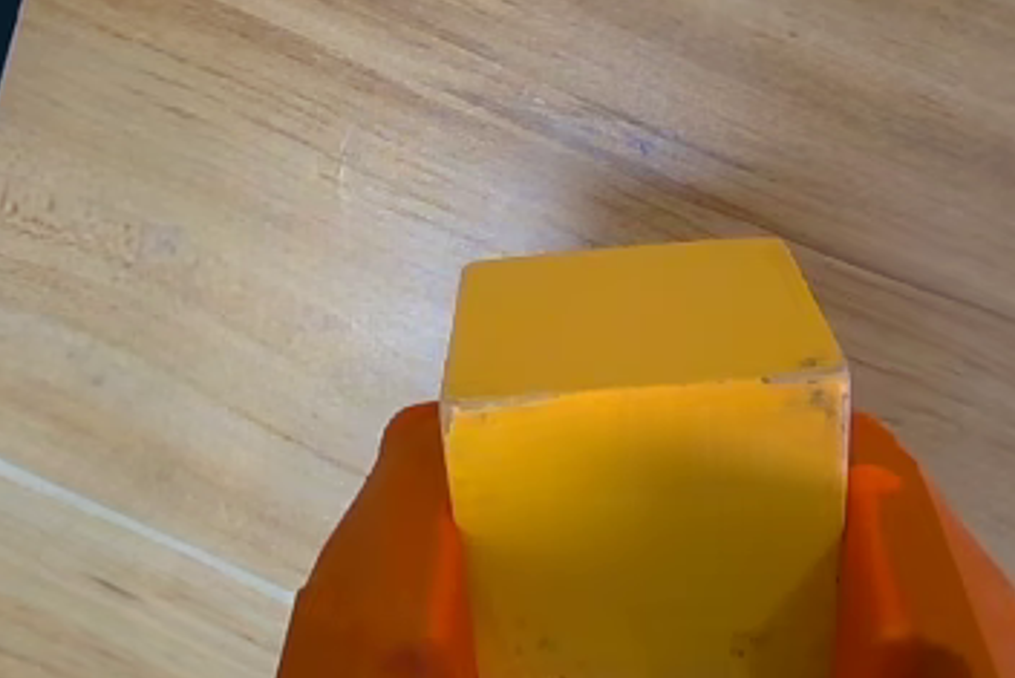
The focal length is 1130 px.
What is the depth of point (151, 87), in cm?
18.9
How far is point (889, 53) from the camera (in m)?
0.17
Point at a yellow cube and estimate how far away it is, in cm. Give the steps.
Pixel: (647, 396)
Endpoints: (450, 491), (844, 465)
Span in the image = √((844 - 450)² + (491 - 465)²) = 395 px
Actual span ≈ 4.0 cm
Distance = focal length × actual span / span in the image = 1130 × 4.0 / 395 = 11.4 cm
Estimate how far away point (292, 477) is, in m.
0.20
